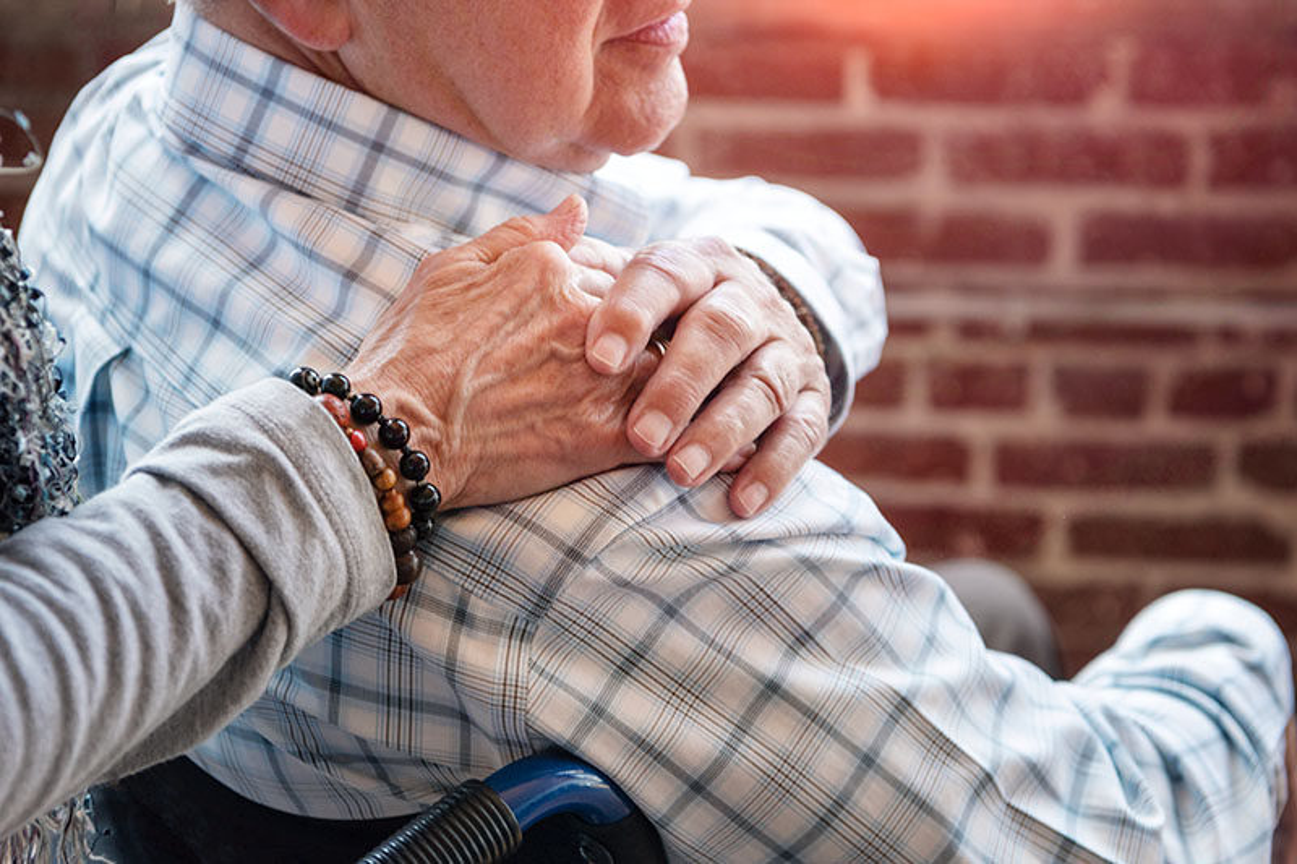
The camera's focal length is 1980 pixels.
1. Let's figure out how wide the ribbed black tubing is. (Unit: inches) Number only.
1.0
2. Please, the length of the beaded bracelet seen at (383, 479) (inches)? Number only.
3.3
3. I need to know which is nearer the camera, the beaded bracelet seen at (383, 479) or the red brick seen at (1069, 158).
beaded bracelet
4. Tell me the actual length of the red brick seen at (1069, 158). (Unit: inches) Number only.
7.7
